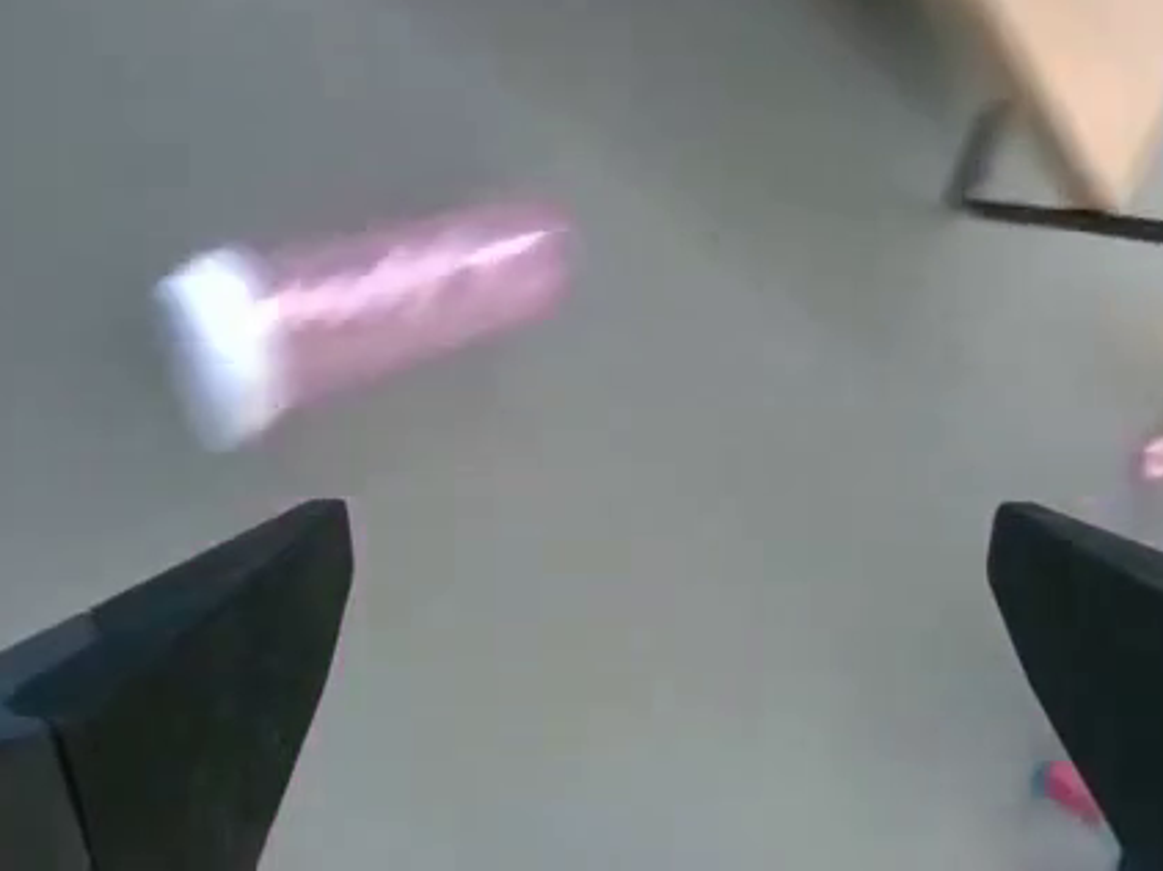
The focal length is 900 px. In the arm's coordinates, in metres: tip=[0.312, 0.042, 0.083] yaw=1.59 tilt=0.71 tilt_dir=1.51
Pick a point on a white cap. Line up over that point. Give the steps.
White cap: pixel (216, 318)
Going straight down, the gripper lands at: (382, 366)
Error right in the picture ≈ -0.026 m
Error up in the picture ≈ 0.014 m
Picture right, in the arm's axes = (cos(yaw), sin(yaw)) = (cos(1.59), sin(1.59)) = (-0.019, 1.000)
Picture up, in the arm's axes = (-sin(yaw), cos(yaw)) = (-1.000, -0.019)
Move = error right * picture right + error up * picture up = -0.026 * (-0.019, 1.000) + 0.014 * (-1.000, -0.019) = (-0.014, -0.026) m
New position = tip + move = (0.312, 0.042) + (-0.014, -0.026) = (0.298, 0.016) m
Distance to move = sqrt((-0.014)^2 + (-0.026)^2) = 0.030 m
Lined up to begin with (within 0.02 m)? 0.030 >= 0.02, so no
